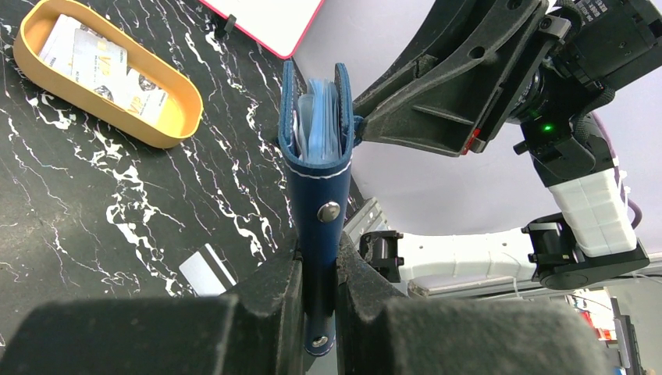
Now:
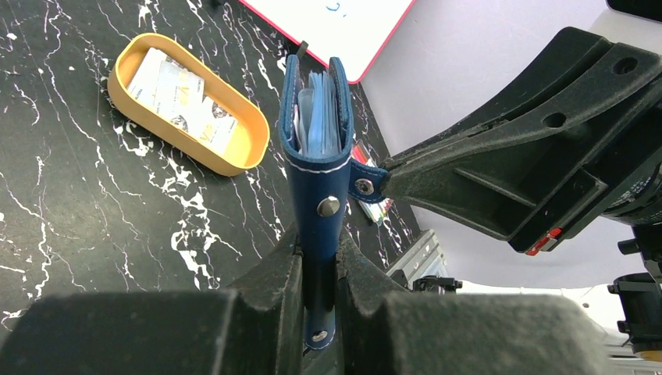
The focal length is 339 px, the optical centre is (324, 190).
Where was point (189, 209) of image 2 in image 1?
[123, 182]
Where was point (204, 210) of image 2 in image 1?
[139, 183]
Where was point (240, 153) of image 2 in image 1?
[173, 125]
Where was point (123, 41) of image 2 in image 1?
[26, 7]
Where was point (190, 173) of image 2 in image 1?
[120, 146]
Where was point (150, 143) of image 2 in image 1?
[72, 115]
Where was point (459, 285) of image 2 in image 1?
[400, 236]
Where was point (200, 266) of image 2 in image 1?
[140, 239]
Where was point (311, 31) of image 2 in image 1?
[237, 7]
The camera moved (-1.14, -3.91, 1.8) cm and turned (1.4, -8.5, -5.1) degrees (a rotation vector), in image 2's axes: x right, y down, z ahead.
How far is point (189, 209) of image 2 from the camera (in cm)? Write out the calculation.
Same point in image 1: (123, 182)
Lens distortion: small
Corrected for the turn = (123, 182) rotated by (-1.4, 8.5, 5.1) degrees = (187, 176)
Parallax in y = 176 - 209 = -33 px
Pixels from centre = 176 - 190 = -14 px
Depth = (focal length × move down - pixels from centre × move ahead) / parallax = (339 × (-3.91) - (-14) × 1.8) / (-33) = (-1325.49 - (-25.2)) / (-33) = -1300.29 / (-33) = 39.4 cm
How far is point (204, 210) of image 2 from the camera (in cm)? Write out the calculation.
Same point in image 1: (139, 183)
Lens distortion: small
Corrected for the turn = (139, 183) rotated by (-1.4, 8.5, 5.1) degrees = (201, 178)
Parallax in y = 178 - 210 = -32 px
Pixels from centre = 178 - 190 = -12 px
Depth = (focal length × move down - pixels from centre × move ahead) / parallax = (339 × (-3.91) - (-12) × 1.8) / (-32) = (-1325.49 - (-21.6)) / (-32) = -1303.89 / (-32) = 40.7 cm
